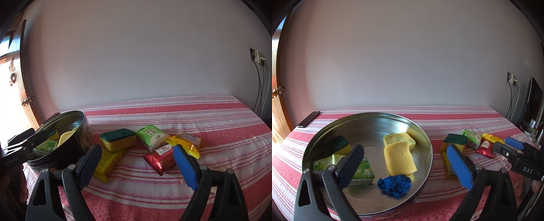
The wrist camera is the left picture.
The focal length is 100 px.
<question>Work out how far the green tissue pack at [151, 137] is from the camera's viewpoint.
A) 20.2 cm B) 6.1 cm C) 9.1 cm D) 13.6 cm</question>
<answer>A</answer>
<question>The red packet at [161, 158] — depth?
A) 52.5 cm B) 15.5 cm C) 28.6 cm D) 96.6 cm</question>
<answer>B</answer>
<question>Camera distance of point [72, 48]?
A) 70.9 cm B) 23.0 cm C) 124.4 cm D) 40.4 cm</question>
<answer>D</answer>
